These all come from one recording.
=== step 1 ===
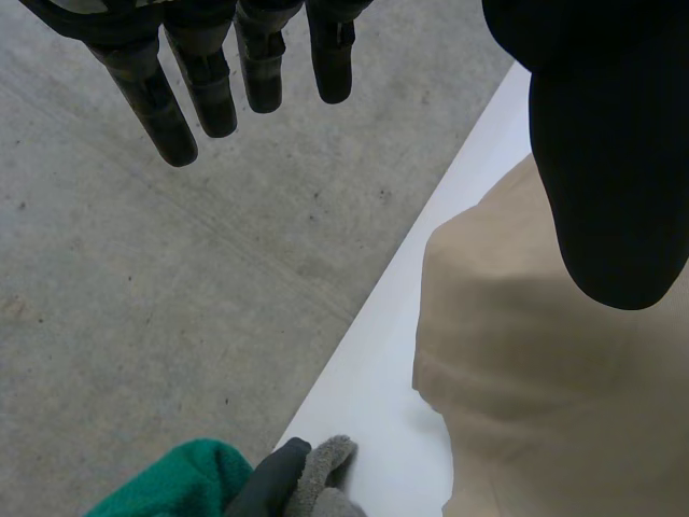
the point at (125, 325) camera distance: 59.9 centimeters.
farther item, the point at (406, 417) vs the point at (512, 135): The point at (512, 135).
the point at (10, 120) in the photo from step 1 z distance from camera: 58.4 centimeters.
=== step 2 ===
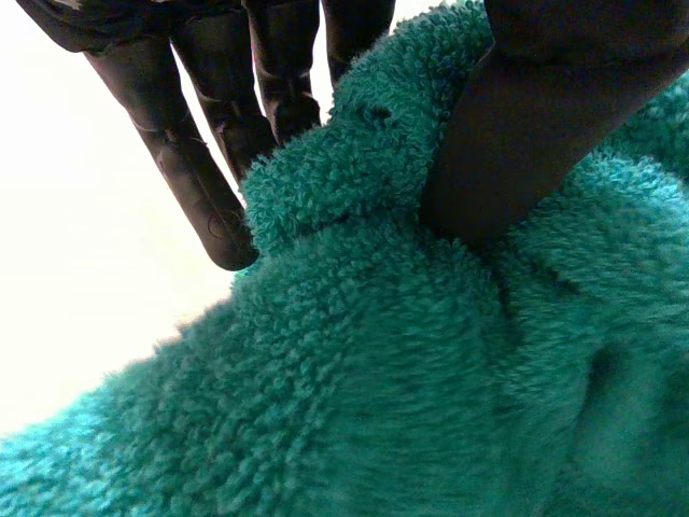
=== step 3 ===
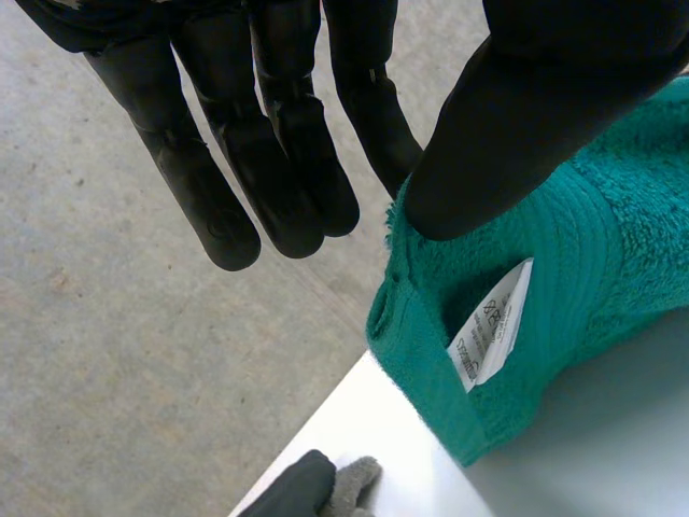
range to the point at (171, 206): 63.1 centimeters.
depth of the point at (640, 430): 26.1 centimeters.
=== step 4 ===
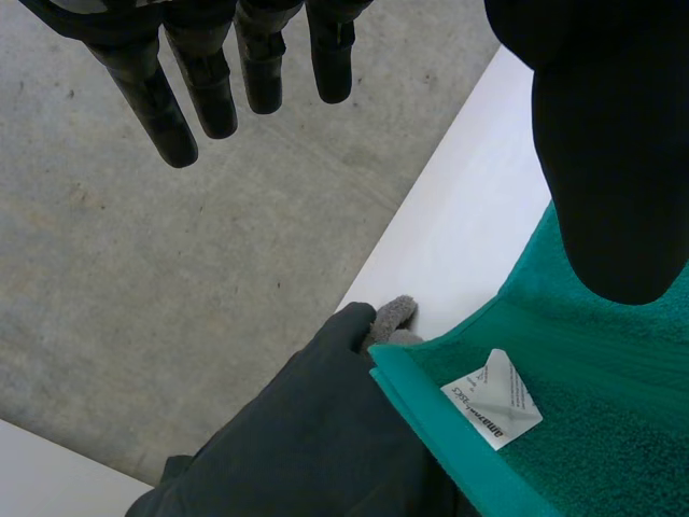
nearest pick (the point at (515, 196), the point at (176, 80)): The point at (515, 196).
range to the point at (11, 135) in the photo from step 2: 53.6 centimeters.
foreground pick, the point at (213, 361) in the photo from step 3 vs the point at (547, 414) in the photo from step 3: The point at (547, 414) in the photo from step 3.
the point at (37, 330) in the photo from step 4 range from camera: 59.2 centimeters.
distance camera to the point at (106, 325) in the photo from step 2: 54.7 centimeters.
